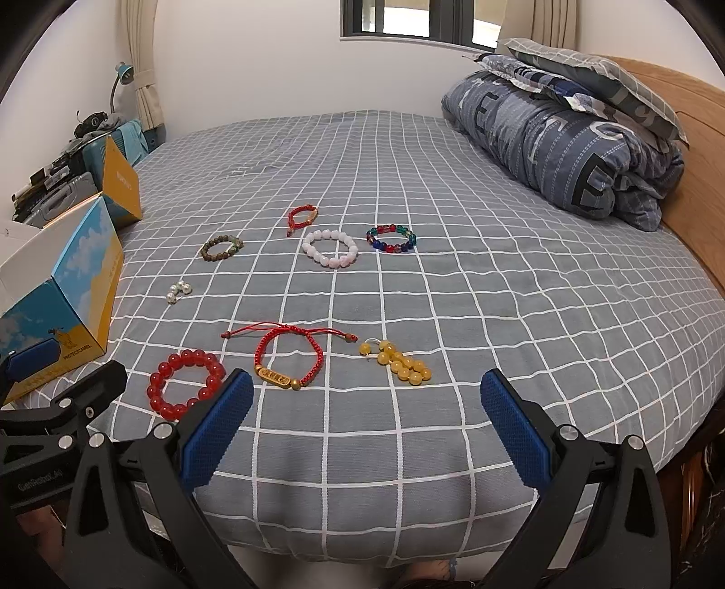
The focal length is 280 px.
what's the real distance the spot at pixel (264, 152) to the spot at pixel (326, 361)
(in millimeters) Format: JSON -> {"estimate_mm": 843}
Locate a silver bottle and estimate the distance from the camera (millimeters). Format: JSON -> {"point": null, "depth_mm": null}
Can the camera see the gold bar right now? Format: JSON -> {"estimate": true}
